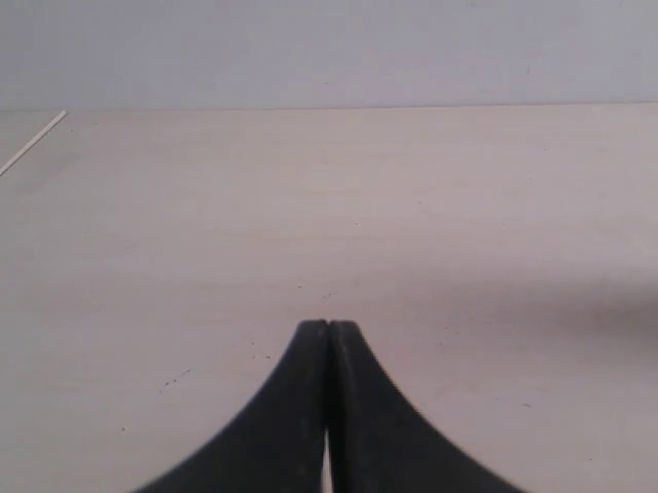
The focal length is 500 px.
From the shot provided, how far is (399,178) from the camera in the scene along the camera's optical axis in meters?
0.518

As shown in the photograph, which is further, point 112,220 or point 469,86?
point 469,86

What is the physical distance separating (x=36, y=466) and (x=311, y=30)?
51.0 cm

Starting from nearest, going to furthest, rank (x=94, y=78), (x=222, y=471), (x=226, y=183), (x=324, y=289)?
(x=222, y=471)
(x=324, y=289)
(x=226, y=183)
(x=94, y=78)

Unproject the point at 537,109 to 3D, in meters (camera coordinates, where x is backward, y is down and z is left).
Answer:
(-0.644, -0.144, -0.266)

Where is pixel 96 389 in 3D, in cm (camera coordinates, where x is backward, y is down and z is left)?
(-32.0, 10.4, 14.4)

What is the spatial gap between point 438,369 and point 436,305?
57mm

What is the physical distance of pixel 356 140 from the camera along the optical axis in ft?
1.938

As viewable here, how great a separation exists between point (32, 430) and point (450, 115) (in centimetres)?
53.8

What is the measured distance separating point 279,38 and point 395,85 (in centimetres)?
15.6

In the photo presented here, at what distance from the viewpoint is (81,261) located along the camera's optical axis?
1.390 feet

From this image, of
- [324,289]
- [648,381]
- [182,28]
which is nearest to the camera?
[648,381]

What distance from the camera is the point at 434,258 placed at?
41.2cm

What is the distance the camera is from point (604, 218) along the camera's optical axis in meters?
0.449

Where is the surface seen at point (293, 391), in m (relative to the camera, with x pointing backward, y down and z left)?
(-0.084, 0.028, 0.005)

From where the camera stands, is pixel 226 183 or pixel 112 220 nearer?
pixel 112 220

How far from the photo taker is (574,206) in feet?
1.526

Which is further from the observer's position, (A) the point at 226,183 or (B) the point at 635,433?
(A) the point at 226,183

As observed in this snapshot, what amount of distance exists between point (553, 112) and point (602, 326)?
0.365m

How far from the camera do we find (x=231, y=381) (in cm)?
32.1

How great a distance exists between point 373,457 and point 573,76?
67.5cm

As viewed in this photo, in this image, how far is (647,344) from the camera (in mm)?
334

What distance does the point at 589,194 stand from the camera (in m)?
0.480
